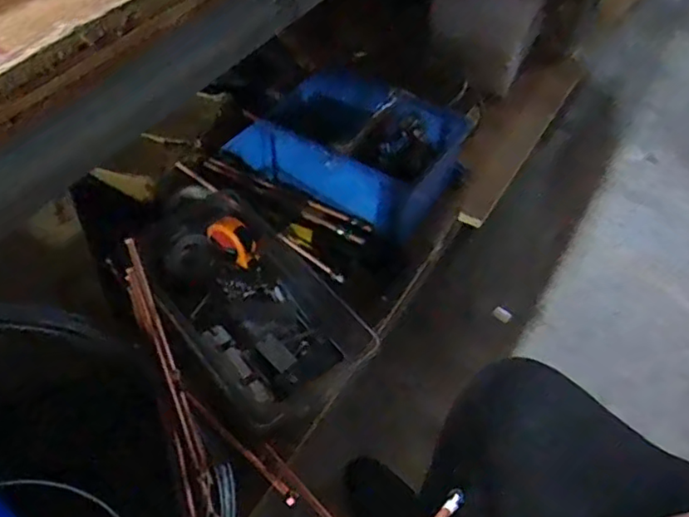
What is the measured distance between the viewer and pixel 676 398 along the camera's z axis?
1.064 metres

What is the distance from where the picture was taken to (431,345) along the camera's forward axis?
1056 mm

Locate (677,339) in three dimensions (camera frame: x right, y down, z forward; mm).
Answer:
(644, 157, 1179)

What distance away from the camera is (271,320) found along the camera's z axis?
78.5cm

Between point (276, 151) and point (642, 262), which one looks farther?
point (642, 262)

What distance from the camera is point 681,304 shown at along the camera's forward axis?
4.233 feet

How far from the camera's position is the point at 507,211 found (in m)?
1.219

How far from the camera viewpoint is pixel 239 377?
2.344 feet

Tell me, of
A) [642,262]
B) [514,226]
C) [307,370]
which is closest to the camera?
[307,370]

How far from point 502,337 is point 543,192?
0.392 m

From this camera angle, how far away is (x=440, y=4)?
1147 millimetres

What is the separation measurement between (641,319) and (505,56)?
1.918 ft

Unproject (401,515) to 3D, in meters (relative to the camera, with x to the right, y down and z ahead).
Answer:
(0.080, 0.359, 0.859)

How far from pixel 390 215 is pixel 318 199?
11.5 cm

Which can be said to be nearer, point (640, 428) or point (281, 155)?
point (281, 155)

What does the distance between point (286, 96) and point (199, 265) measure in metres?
0.429

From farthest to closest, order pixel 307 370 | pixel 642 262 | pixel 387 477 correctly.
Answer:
pixel 642 262 > pixel 387 477 > pixel 307 370

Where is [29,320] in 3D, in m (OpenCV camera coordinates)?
(-0.340, 0.067, 0.673)

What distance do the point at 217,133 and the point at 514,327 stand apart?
0.638 meters

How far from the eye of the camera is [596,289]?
4.108 ft

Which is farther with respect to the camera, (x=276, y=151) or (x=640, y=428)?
(x=640, y=428)

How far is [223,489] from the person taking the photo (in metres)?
0.656

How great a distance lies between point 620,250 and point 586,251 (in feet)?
0.391
